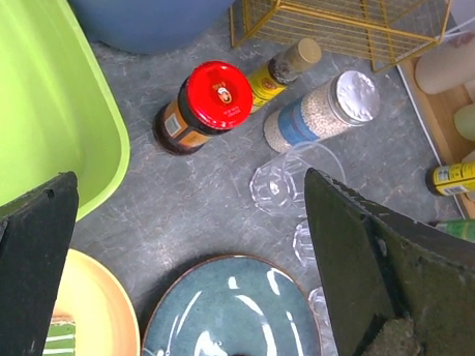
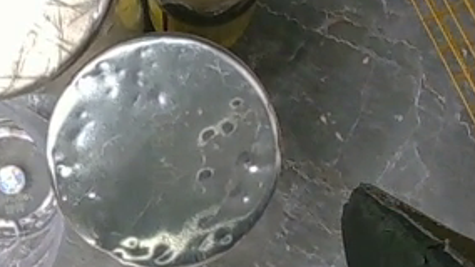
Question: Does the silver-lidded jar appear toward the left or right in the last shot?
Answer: Left.

